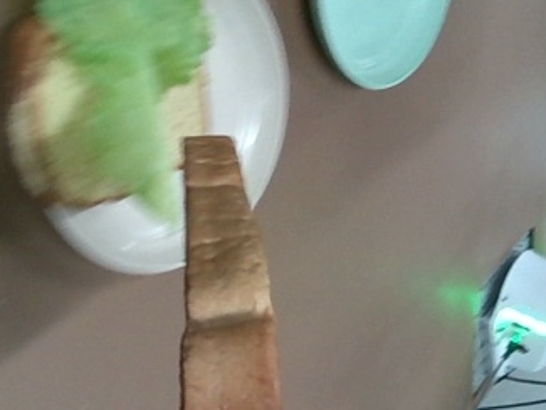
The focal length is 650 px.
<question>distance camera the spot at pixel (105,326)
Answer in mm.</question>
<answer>around 440 millimeters</answer>
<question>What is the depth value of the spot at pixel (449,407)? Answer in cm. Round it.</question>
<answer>around 100 centimeters</answer>
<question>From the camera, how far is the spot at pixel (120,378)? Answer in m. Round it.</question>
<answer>around 0.46 meters</answer>
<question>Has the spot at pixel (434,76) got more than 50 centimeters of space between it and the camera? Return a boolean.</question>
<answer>true</answer>
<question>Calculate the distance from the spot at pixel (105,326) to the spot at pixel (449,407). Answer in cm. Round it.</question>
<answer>around 73 centimeters</answer>
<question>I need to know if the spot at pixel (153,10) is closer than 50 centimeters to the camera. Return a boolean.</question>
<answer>true</answer>
